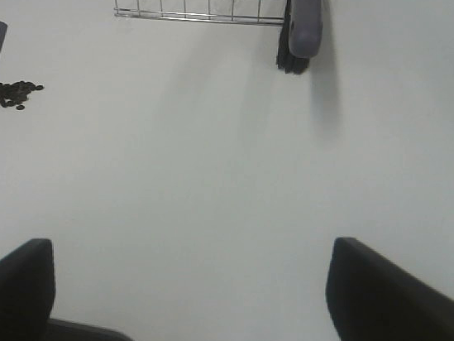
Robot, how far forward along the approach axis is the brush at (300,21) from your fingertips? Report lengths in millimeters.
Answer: 277
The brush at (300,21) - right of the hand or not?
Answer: yes
